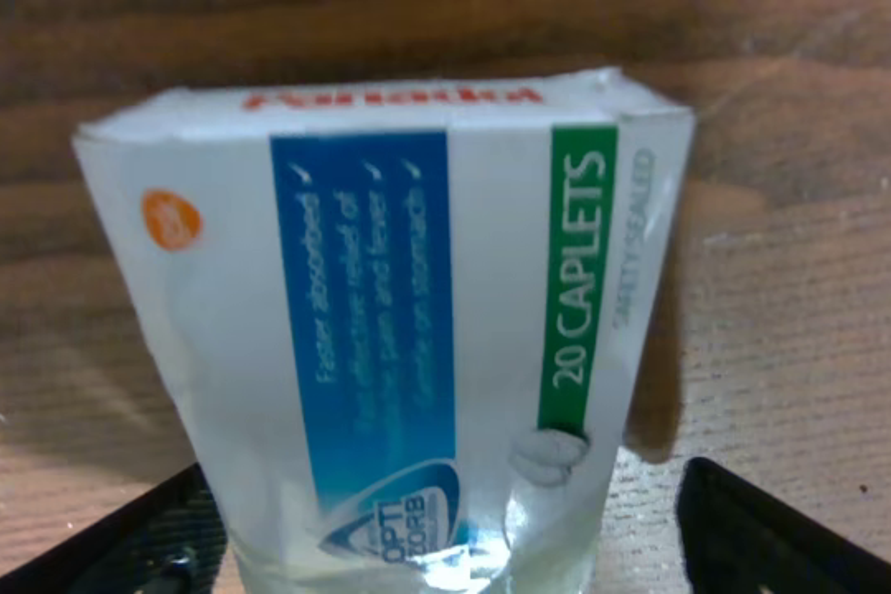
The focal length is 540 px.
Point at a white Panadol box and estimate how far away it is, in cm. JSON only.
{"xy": [391, 238], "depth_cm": 4.5}
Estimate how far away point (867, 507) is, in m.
0.110
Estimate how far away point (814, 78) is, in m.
0.071
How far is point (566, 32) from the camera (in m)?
0.067
